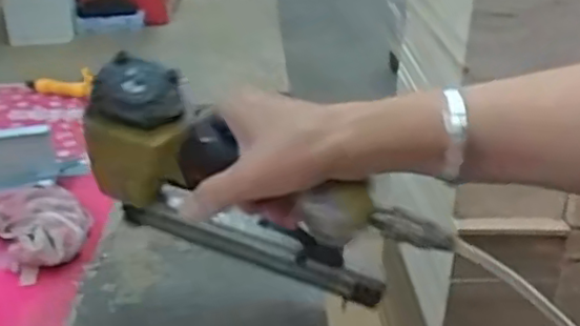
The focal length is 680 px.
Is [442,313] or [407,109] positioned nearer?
[407,109]

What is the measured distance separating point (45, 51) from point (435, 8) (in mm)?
794

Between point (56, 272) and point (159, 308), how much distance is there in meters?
0.111

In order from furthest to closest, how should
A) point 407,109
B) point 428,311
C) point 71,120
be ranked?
point 71,120, point 428,311, point 407,109

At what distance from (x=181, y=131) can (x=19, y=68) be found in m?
0.884

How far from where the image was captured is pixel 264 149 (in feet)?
1.367

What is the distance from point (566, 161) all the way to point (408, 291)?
0.287 meters

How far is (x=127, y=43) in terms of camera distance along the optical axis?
127.2 centimetres

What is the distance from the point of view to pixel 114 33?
50.21 inches

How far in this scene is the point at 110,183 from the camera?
47.1 centimetres

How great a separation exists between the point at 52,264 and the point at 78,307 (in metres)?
0.062

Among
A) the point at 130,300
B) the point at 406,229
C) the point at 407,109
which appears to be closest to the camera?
the point at 407,109

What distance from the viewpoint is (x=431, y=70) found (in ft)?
2.492

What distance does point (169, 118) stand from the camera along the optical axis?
426 millimetres

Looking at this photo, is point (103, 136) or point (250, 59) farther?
point (250, 59)

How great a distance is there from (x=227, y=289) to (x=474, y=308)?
0.235 meters

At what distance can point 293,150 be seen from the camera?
1.337ft

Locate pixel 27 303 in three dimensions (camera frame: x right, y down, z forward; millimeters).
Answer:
(-223, 119, 575)

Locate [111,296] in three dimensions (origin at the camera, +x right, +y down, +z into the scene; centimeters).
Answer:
(-15.1, 11.3, 57.6)

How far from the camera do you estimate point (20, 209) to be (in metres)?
0.651

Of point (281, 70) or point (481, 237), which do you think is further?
point (281, 70)

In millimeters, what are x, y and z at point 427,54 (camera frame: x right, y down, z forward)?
(152, -121, 757)

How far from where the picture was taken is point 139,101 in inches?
16.50
